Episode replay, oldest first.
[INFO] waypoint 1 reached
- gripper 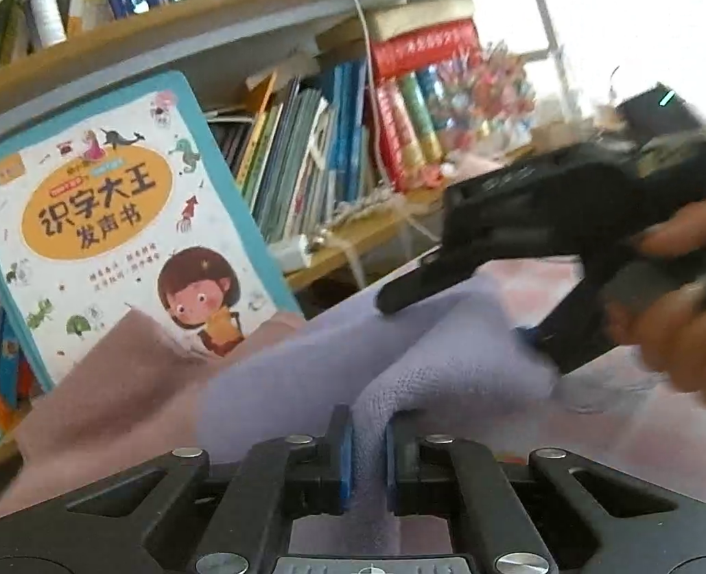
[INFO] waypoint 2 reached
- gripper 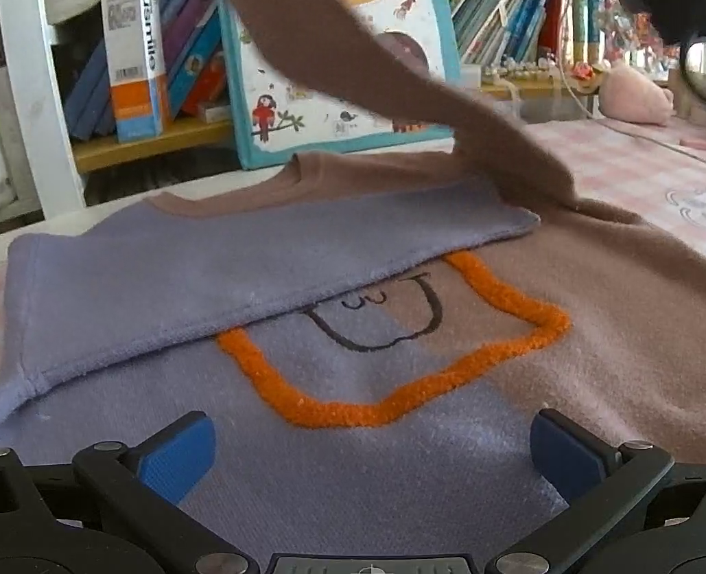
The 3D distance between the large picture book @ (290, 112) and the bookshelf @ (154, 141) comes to thirteen centimetres.
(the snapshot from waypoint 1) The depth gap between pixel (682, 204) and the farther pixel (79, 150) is twenty-two centimetres.
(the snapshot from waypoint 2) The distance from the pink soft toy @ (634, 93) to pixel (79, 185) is sixty-five centimetres.
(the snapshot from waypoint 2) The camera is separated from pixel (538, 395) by seventeen centimetres.
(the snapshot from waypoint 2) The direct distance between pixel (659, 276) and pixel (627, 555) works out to twenty-four centimetres.
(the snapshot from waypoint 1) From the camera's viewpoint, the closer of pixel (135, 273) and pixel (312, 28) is pixel (135, 273).
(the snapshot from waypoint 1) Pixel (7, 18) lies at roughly thirty-seven centimetres from the camera.
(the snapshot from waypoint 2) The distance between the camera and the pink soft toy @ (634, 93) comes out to fifty-six centimetres.
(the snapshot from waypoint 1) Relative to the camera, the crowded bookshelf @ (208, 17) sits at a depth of forty-five centimetres.
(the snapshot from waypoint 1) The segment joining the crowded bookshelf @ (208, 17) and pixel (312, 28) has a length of twenty-five centimetres.
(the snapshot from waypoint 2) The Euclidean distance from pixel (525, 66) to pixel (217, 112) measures forty-one centimetres.
